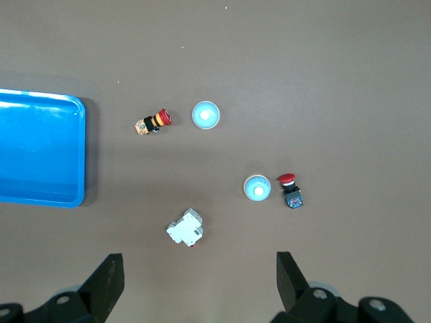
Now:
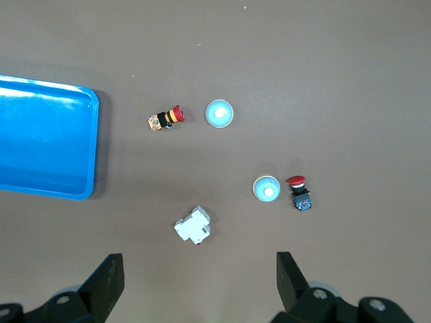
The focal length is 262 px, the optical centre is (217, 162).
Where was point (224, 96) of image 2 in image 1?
[210, 97]
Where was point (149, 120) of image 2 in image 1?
[136, 125]
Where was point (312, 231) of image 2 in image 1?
[305, 229]
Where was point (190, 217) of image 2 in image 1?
[182, 219]
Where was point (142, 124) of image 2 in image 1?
[129, 129]
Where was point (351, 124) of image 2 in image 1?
[338, 120]
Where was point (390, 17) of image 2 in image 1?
[372, 10]
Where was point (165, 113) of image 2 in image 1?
[151, 117]
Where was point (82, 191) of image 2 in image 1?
[73, 198]
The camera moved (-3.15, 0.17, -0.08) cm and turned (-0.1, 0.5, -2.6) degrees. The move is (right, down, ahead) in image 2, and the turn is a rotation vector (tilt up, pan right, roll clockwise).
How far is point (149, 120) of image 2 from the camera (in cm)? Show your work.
Match in image 1: (136, 125)
Lens distortion: small
With the camera's turn undone = (136, 125) rotated by (0.1, -0.5, 2.6) degrees = (135, 121)
Shift in x = 135 - 149 = -14 px
Pixels from centre = 135 - 217 = -82 px
Depth = (focal length × move right - pixels from centre × move ahead) / shift = (262 × (-3.15) - (-82) × (-0.08)) / (-14) = (-825.3 - 6.56) / (-14) = -831.86 / (-14) = 59.4 cm
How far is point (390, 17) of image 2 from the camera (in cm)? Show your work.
Match in image 1: (372, 10)
Lens distortion: small
With the camera's turn undone = (372, 10) rotated by (0.1, -0.5, 2.6) degrees = (376, 17)
Shift in x = 376 - 390 = -14 px
Pixels from centre = 376 - 217 = 159 px
Depth = (focal length × move right - pixels from centre × move ahead) / shift = (262 × (-3.15) - 159 × (-0.08)) / (-14) = (-825.3 - (-12.72)) / (-14) = -812.58 / (-14) = 58.0 cm
